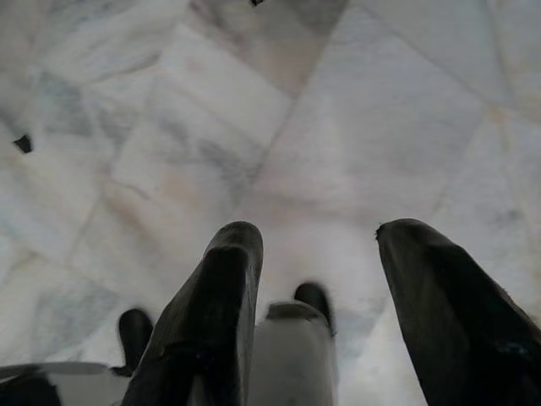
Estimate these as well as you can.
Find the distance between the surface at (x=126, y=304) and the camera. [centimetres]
67.5 centimetres.
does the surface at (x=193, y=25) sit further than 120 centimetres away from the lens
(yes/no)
No.
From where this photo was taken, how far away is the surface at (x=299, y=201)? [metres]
0.654 metres.
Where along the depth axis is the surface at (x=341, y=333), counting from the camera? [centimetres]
62.4 centimetres.
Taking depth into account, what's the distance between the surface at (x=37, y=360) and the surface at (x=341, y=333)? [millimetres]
614 millimetres.
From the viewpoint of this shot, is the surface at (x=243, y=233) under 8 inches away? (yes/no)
Yes.
